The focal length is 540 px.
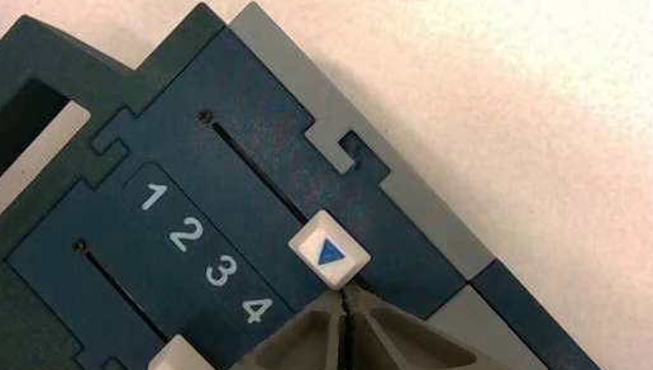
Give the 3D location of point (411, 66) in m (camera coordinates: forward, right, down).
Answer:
(0.236, 0.037, -0.051)

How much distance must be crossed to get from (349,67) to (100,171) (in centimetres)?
12.1

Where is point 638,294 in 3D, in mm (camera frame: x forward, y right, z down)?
(231, 134, 47)

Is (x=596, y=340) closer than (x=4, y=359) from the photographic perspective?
No

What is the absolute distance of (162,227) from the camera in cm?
15.7

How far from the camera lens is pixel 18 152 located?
18.3cm

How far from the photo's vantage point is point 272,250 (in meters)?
0.154

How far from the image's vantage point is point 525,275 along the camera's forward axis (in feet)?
0.771

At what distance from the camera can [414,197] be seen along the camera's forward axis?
0.151 metres

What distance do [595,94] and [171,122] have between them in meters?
0.176

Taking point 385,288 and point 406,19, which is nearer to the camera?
point 385,288

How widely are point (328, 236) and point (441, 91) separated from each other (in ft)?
0.378

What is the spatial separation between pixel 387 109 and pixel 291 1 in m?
0.063

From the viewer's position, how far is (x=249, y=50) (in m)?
0.153

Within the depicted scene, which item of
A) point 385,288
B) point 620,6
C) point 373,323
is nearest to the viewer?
point 373,323

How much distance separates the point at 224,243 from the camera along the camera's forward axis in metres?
0.155

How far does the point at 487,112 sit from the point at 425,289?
111mm

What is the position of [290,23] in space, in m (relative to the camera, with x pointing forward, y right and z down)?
(0.239, -0.016, -0.071)

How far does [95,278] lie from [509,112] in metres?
0.176

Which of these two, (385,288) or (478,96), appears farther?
(478,96)

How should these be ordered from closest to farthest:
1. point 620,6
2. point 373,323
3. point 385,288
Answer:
point 373,323, point 385,288, point 620,6

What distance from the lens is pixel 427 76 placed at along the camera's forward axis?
23.6cm

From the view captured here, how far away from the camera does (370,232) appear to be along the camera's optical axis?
0.498 feet
